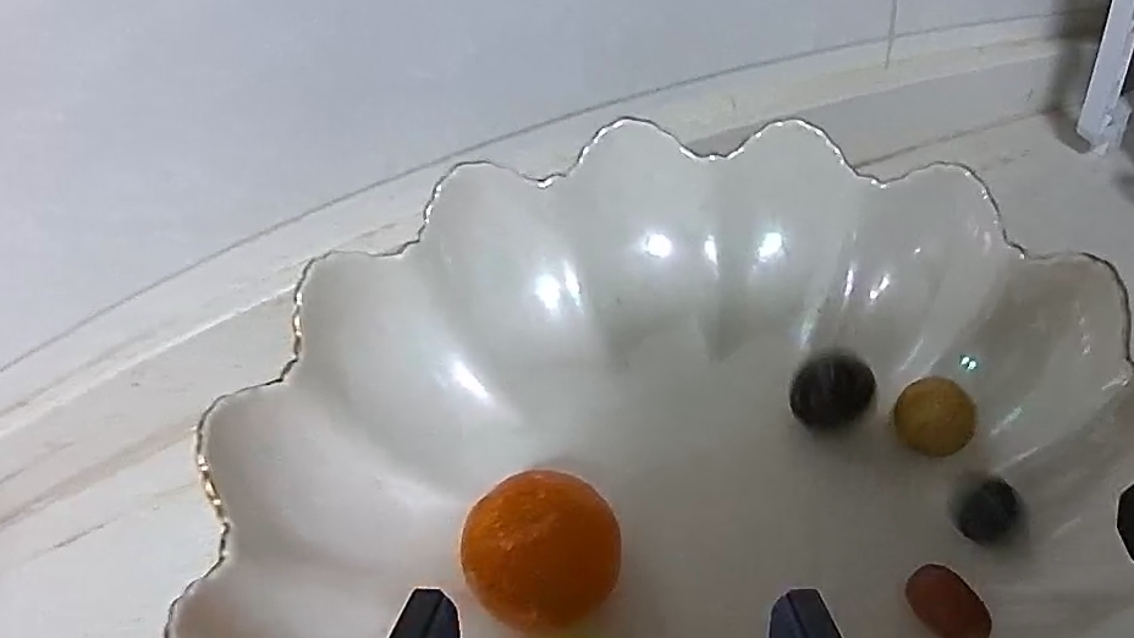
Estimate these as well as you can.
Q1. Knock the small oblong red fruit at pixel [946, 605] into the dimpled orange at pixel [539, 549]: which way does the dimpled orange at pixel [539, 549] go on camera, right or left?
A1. Left.

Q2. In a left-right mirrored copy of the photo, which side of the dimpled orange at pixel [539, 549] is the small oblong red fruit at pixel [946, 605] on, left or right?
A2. Left.

